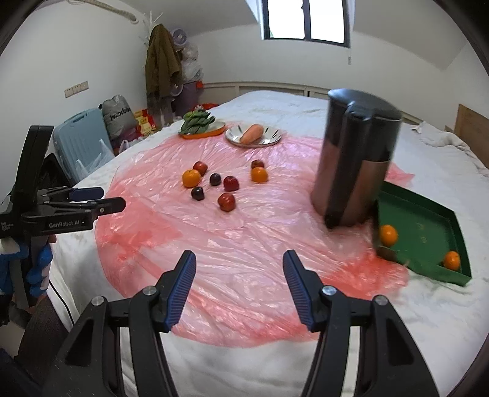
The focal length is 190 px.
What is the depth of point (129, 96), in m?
1.419
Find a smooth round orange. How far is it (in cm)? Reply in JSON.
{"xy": [191, 178], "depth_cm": 40.8}
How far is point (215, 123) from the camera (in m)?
0.687
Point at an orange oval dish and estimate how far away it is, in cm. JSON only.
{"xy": [221, 130], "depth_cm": 63.8}
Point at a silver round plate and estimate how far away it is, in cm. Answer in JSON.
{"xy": [272, 135], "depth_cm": 61.6}
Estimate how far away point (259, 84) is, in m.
1.762
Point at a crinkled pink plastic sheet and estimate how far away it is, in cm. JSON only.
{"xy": [240, 302], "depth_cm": 19.5}
